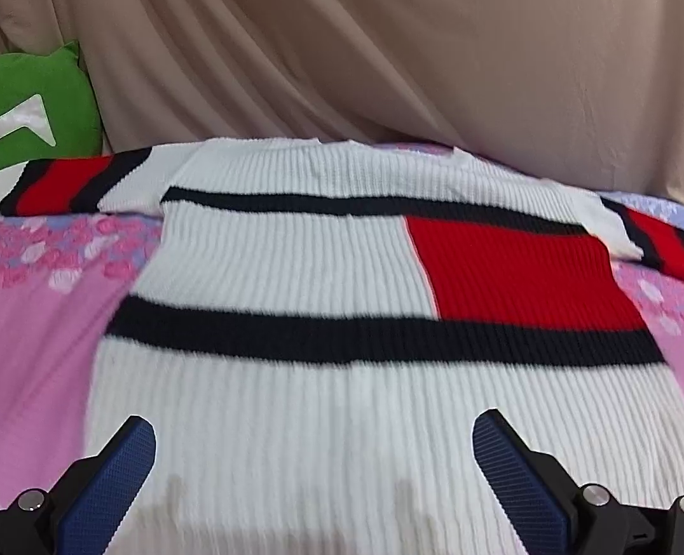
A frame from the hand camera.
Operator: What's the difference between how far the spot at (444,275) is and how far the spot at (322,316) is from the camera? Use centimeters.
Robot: The spot at (444,275) is 5.3 centimeters farther back.
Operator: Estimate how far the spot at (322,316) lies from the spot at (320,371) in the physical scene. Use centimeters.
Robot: 4.9 centimeters
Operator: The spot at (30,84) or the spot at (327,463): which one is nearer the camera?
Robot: the spot at (327,463)
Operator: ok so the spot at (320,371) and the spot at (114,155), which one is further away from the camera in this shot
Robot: It's the spot at (114,155).
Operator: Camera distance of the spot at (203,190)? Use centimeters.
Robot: I'd say 38.6 centimeters.
